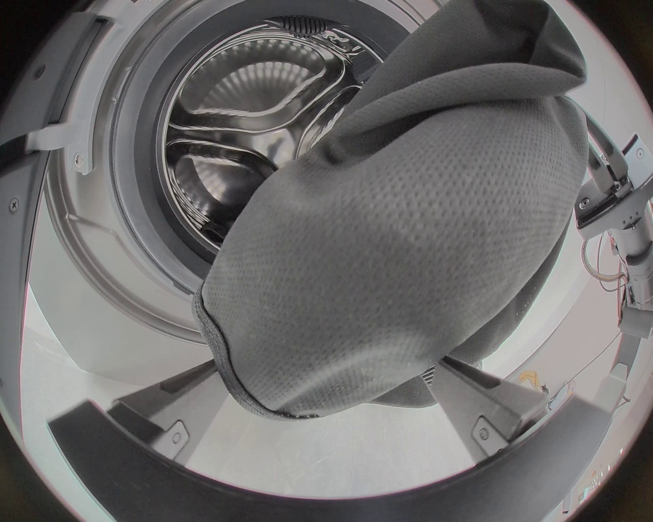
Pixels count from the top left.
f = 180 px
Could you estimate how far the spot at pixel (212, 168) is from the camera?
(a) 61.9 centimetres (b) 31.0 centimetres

(b)

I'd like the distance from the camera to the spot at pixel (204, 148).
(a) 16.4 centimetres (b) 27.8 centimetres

(b)

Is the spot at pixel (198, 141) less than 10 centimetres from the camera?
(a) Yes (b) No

(b)

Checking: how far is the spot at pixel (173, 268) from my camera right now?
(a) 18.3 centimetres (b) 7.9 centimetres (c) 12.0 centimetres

(c)

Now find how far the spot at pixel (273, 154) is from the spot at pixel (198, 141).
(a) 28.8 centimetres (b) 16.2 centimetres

(b)

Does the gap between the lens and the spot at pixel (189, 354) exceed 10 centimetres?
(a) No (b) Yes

(b)

